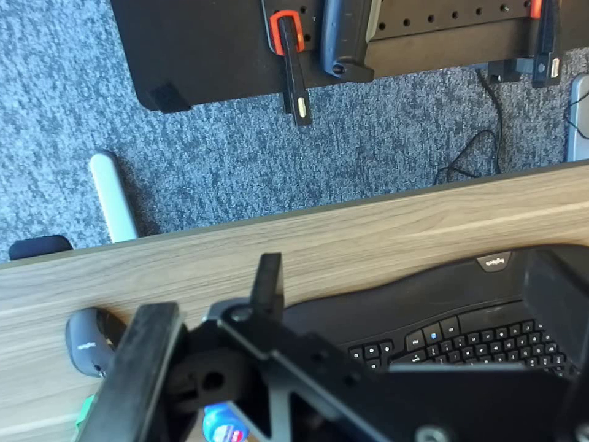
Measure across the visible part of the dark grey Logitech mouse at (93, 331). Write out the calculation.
Actual size ≈ 7.8 cm
Edge pixels: (78, 370), (102, 309)
Apparent size = √((102 - 78)² + (370 - 309)²) = 66 px
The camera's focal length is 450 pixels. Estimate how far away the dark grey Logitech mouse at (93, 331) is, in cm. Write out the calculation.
Distance from the camera = focal length · actual size / apparent size = 450 · 7.8 / 66 = 53.2 cm
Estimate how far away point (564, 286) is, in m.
0.134
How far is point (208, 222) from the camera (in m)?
1.292
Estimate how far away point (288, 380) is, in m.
0.091
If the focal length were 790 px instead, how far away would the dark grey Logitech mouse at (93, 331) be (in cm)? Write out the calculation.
Distance from the camera = focal length · actual size / apparent size = 790 · 7.8 / 66 = 93.4 cm
